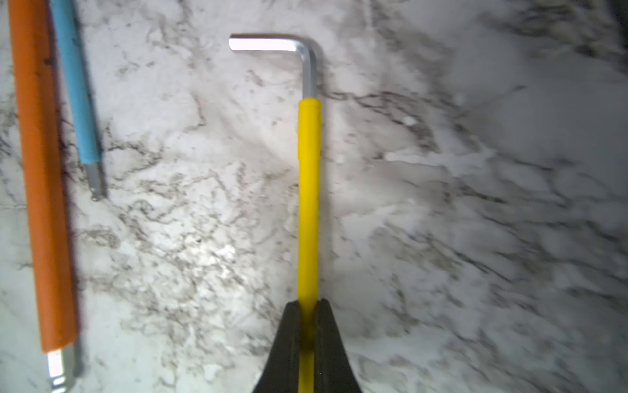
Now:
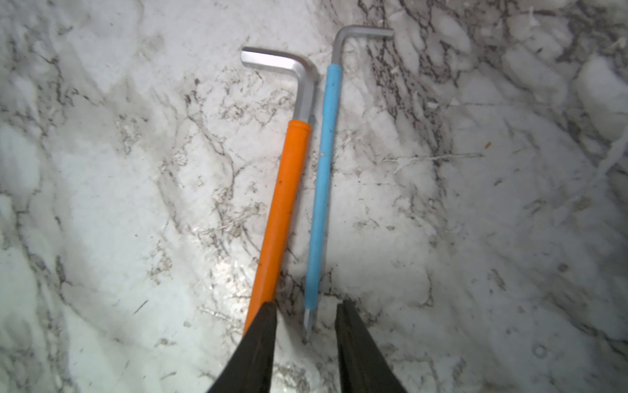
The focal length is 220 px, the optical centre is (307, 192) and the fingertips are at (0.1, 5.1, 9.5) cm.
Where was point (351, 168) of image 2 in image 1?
[99, 17]
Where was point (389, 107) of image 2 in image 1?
out of view
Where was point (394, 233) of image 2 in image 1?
[154, 68]
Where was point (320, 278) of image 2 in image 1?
[97, 137]
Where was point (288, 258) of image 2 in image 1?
[66, 129]
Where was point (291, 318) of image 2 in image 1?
[85, 183]
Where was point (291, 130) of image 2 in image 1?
out of view
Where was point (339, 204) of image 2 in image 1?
[97, 58]
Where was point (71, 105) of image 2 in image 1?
out of view
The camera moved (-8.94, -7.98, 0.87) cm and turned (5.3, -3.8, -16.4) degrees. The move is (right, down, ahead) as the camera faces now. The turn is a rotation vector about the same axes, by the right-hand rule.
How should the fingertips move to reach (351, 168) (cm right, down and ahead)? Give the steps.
In image 1: (99, 17)
Lens distortion: small
With the camera's turn undone = (99, 17) rotated by (-5.3, 3.8, 16.4) degrees = (185, 13)
Disparity in x = 185 − 351 = -166 px
Pixels from centre = 185 − 307 = -122 px
Depth = (focal length × move right − pixels from centre × move ahead) / disparity = (220 × (-8.94) − (-122) × 0.87) / (-166) = (-1966.8 − (-106.14)) / (-166) = -1860.66 / (-166) = 11.2 cm
Right of the camera = (x − centre x) × depth / focal length = (351 − 307) × 11.2 / 220 = 2.2 cm
Down from the camera = (y − centre y) × depth / focal length = (168 − 192) × 11.2 / 220 = -1.2 cm
From the fingertips = (right, down, depth) − fingertips = (2.2, -1.2, 11.2) − (0.1, 5.1, 9.5) = (2.1, -6.3, 1.7) cm
Between the fingers? no
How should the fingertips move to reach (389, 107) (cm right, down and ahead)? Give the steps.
In image 1: out of view, so can't triangulate
Estimated depth ≈ 10.9 cm
Right of the camera ≈ 4.1 cm
Down from the camera ≈ -3.9 cm
From the fingertips = (right, down, depth) − fingertips = (4.1, -3.9, 10.9) − (0.1, 5.1, 9.5) = (4.0, -9.0, 1.4) cm
Between the fingers? no
